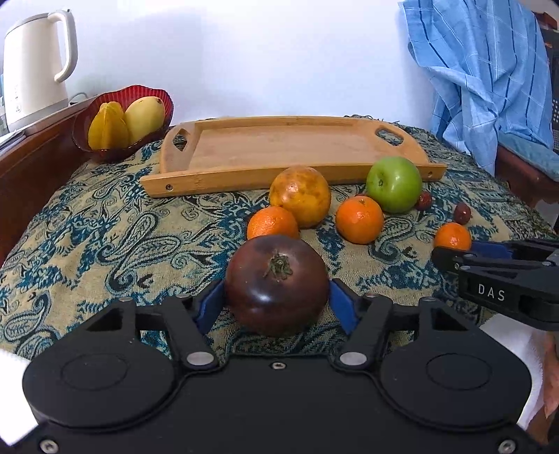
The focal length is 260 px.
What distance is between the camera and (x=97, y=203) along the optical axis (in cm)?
26.6

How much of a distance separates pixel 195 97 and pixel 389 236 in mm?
612

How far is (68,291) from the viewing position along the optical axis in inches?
6.42

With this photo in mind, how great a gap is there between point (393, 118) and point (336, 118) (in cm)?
35.5

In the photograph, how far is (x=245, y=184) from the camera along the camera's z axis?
27.1 cm

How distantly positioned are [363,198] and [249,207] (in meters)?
0.107

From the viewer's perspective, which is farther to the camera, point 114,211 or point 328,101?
point 328,101

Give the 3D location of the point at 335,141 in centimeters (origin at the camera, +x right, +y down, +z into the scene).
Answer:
(9.4, -12.9, 40.5)

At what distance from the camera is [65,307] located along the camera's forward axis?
0.495ft

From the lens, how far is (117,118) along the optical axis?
13.68 inches

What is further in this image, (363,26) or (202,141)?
(363,26)

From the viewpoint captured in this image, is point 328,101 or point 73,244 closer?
point 73,244

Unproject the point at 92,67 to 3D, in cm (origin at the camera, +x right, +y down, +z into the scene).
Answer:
(-51.8, -42.8, 49.4)

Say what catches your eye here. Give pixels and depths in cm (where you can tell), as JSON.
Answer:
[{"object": "white kettle", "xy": [35, 63]}, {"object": "blue checked cloth", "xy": [482, 77]}, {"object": "red bowl", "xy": [138, 93], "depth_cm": 47.1}, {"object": "dark purple tomato-like fruit", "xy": [276, 283], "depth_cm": 14.2}]

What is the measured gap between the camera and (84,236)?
0.221 metres

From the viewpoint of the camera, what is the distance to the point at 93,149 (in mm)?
367

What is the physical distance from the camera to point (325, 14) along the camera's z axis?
525mm

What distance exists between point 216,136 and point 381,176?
0.957ft
